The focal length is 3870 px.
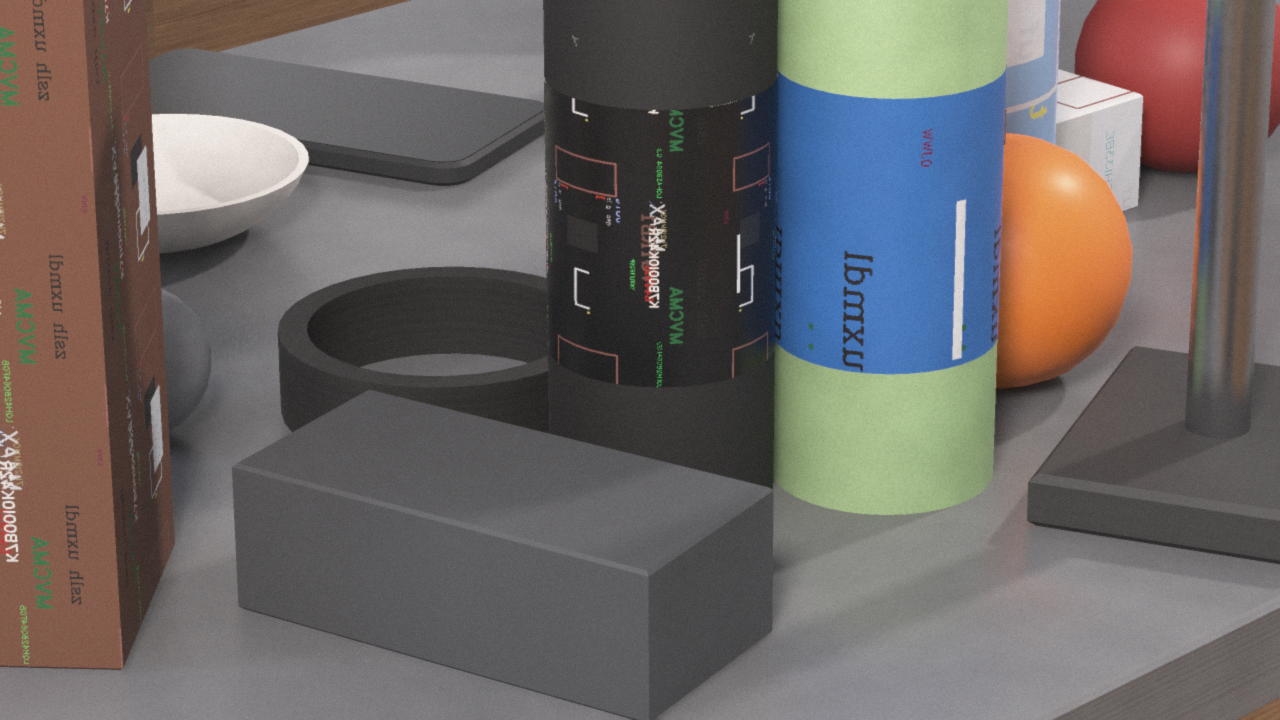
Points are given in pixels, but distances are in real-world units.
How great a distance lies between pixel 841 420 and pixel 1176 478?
0.289 ft

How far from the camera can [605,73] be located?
0.969 meters

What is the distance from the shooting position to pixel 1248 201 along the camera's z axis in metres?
1.004

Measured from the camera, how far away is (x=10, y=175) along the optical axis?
89.0 cm

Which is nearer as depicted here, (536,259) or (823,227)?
(823,227)

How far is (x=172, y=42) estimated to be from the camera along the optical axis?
153.55 inches

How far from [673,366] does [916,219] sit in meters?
0.073

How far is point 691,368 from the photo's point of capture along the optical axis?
99.6cm

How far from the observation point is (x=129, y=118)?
93.0 centimetres

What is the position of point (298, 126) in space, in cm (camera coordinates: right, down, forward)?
(-11.4, -7.8, 129.4)

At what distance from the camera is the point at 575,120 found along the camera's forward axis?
0.980 metres

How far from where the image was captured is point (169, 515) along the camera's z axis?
0.994 metres

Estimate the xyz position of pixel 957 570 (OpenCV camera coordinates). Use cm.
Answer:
(8.1, 5.4, 98.8)

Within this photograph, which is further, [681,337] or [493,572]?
[681,337]

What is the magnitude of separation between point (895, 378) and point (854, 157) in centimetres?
6.1

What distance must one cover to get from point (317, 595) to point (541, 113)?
0.384m

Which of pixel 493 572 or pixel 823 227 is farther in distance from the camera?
pixel 823 227

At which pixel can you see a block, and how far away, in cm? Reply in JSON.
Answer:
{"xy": [506, 552], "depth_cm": 91.5}
